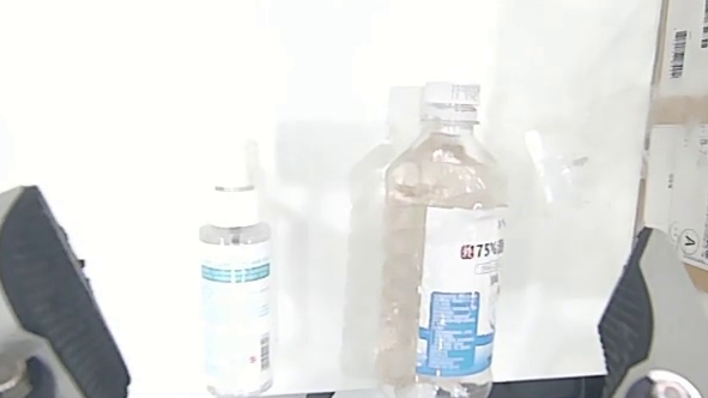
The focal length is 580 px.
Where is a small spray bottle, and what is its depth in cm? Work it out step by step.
Pixel: (235, 241)
Edge pixels: (233, 160), (240, 395)
Span in the image = sqrt((240 - 233)^2 + (395 - 160)^2) = 235 px
Physical span: about 13.0 cm
Depth = focal length * physical span / span in the image = 580 * 13.0 / 235 = 32.1 cm
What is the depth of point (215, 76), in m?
0.32
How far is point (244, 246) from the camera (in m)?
0.30
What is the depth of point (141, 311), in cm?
33.2
